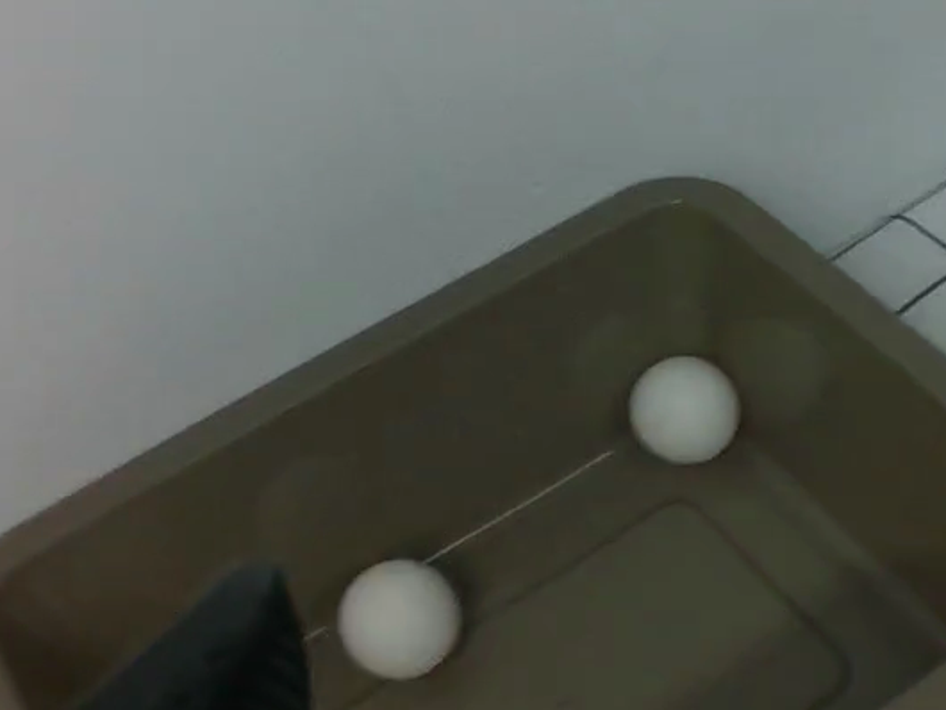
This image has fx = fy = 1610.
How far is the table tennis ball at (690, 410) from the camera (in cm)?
59.1
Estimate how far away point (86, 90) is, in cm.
43.9
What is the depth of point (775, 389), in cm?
58.6
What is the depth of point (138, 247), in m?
0.480
